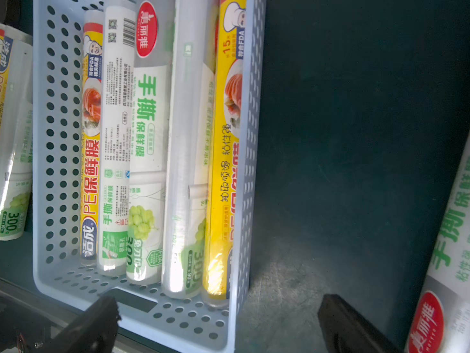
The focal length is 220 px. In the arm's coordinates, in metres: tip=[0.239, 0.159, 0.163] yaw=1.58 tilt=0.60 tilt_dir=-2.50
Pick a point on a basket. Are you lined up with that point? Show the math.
Basket: pixel (194, 329)
Spot straight below the gripper: (266, 239)
Offset right in the image ≈ -0.053 m
Offset up in the image ≈ -0.067 m
Image right, in the arm's axes = (cos(yaw), sin(yaw)) = (cos(1.58), sin(1.58)) = (-0.009, 1.000)
Image up, in the arm's axes = (-sin(yaw), cos(yaw)) = (-1.000, -0.009)
Move = offset right × image right + offset up × image up = -0.053 × (-0.009, 1.000) + (-0.067) × (-1.000, -0.009) = (0.067, -0.052) m
Goal = tip + move = (0.239, 0.159) + (0.067, -0.052) = (0.306, 0.107) m
Distance to move = √(0.067² + (-0.052)²) = 0.085 m
Lined up (within 0.02 m)? 0.085 ≥ 0.02, so no
